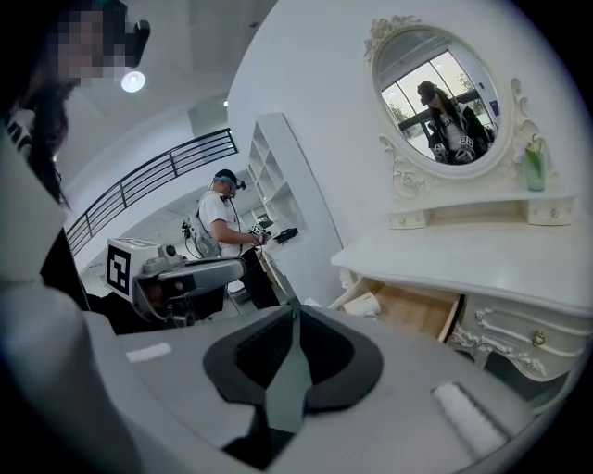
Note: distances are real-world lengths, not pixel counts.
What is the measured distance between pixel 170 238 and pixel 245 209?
8.192 ft

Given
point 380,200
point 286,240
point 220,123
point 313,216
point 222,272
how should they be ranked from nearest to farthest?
point 222,272, point 380,200, point 313,216, point 286,240, point 220,123

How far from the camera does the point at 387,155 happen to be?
51.6cm

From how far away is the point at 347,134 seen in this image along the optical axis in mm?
639

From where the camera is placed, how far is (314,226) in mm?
1136

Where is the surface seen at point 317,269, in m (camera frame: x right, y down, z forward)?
(0.177, 0.300, 1.180)

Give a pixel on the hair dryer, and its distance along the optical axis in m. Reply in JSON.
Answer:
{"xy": [362, 303], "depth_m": 0.371}

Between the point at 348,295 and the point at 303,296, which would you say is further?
the point at 303,296

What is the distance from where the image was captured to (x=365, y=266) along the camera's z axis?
0.443 metres

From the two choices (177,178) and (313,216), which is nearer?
(313,216)

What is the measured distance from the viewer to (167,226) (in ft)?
10.441

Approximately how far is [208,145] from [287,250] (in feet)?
10.722

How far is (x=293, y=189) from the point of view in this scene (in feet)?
3.481

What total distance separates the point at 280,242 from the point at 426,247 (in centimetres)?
128.1

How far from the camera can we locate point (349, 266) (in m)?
0.494

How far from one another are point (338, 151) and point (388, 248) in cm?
64.7

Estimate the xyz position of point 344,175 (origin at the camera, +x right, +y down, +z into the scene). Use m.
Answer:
(0.303, -0.385, 0.826)

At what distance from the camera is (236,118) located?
192.9 centimetres
